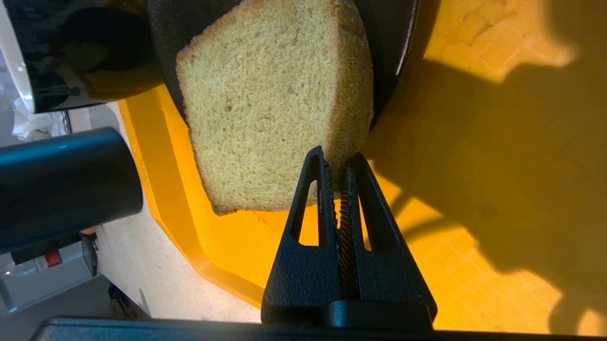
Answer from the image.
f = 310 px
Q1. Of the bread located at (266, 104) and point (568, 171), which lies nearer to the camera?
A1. point (568, 171)

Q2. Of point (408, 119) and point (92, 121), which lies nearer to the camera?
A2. point (408, 119)

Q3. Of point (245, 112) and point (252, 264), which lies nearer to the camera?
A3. point (245, 112)

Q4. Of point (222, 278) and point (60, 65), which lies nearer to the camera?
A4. point (60, 65)

